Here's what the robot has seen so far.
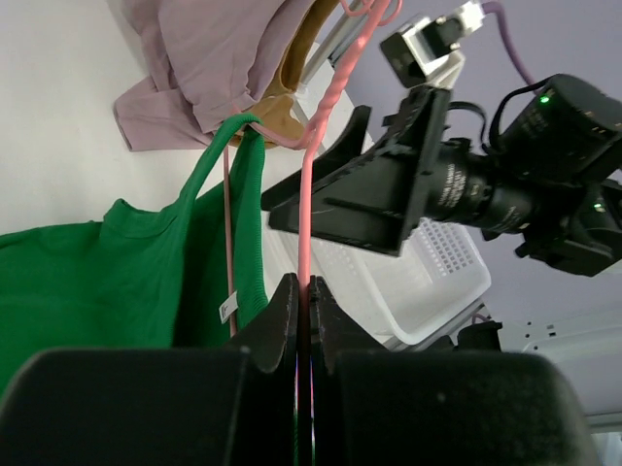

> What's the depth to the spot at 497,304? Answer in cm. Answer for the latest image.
85.3
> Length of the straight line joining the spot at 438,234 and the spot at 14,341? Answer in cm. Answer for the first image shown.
67.2
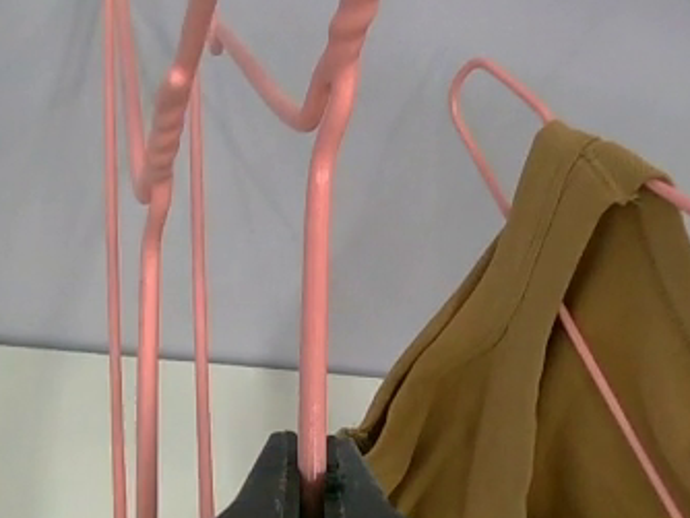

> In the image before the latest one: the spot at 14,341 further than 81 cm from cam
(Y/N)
N
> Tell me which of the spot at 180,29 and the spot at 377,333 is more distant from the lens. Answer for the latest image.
spot at 377,333
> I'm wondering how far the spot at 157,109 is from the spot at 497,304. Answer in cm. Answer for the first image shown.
78.6
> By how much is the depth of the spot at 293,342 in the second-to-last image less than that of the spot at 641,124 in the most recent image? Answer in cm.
36.9
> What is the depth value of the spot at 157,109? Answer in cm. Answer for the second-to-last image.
50.8
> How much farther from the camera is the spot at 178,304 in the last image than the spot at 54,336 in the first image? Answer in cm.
21.5
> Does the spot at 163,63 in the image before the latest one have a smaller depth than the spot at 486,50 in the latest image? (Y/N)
N
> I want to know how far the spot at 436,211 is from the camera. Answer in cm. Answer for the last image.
50.2
